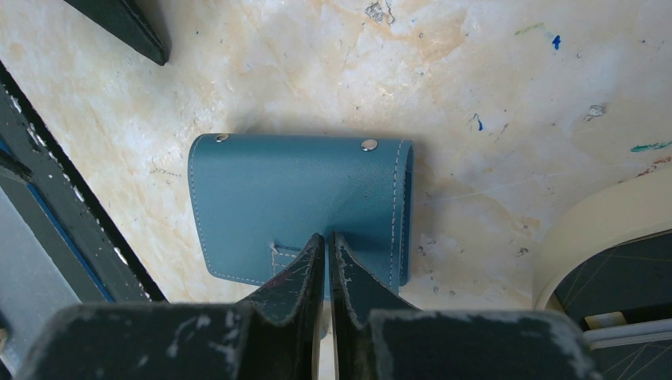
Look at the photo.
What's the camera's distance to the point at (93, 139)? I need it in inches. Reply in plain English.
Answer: About 10.0in.
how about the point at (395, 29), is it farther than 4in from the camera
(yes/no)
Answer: Yes
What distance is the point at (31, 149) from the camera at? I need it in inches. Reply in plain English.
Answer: 11.9in from the camera.
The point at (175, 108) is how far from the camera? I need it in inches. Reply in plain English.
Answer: About 7.9in.
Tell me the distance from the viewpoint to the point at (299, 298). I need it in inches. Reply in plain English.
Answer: I'd estimate 3.1in.
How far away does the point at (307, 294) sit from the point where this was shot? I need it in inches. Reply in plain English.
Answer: The point at (307, 294) sits about 3.3in away.
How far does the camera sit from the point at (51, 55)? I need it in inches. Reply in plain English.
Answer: About 9.6in.
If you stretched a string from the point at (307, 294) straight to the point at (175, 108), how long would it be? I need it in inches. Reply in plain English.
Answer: Straight line: 6.5in.
